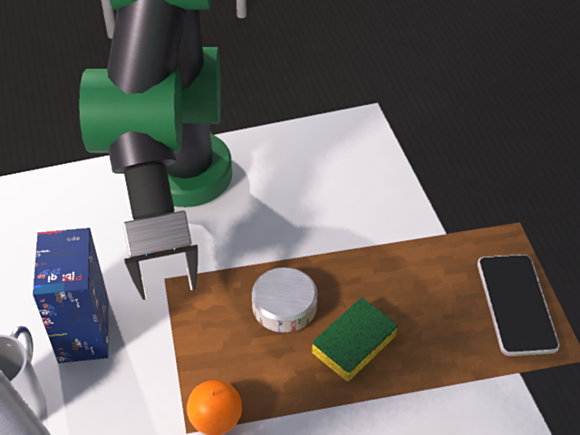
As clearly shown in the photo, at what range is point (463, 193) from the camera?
2.135 meters

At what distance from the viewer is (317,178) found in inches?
51.61

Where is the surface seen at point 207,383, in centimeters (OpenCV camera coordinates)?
(-9.6, 19.4, 102.4)

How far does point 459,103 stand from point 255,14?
672 millimetres

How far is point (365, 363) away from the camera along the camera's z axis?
1.100 metres

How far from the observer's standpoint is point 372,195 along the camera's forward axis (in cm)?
129.0

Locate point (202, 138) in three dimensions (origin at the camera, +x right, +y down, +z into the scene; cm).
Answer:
(-12.2, -11.0, 121.8)

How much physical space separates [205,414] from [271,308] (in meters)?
0.175

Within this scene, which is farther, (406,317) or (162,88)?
(406,317)

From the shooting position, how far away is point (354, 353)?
108.3cm

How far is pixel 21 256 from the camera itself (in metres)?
1.210

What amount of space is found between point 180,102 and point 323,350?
1.168 ft

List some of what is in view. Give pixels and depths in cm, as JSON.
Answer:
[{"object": "can", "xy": [285, 299], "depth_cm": 112.5}, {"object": "phone", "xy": [517, 305], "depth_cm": 115.5}]

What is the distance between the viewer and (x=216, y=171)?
1.269 m

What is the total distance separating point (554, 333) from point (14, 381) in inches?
26.15

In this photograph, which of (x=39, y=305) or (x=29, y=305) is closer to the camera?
(x=39, y=305)

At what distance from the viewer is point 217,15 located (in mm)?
2578

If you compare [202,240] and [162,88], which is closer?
[162,88]
